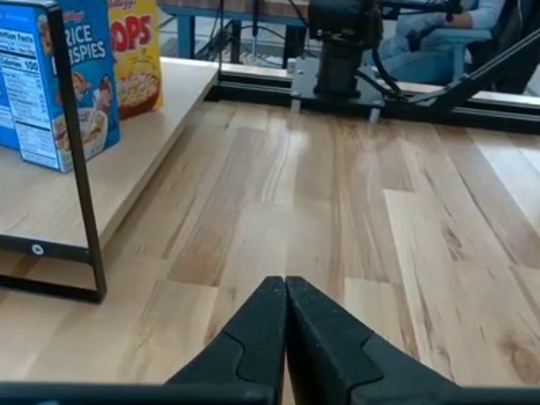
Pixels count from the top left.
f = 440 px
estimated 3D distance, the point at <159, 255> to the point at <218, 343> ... 0.266 metres.
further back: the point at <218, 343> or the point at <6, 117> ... The point at <6, 117>.
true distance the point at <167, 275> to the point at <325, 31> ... 0.398 metres.
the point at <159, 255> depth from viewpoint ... 0.324 metres.
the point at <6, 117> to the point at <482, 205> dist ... 0.428 metres.
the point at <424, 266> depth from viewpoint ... 0.343 metres.
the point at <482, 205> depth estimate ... 0.434 metres.
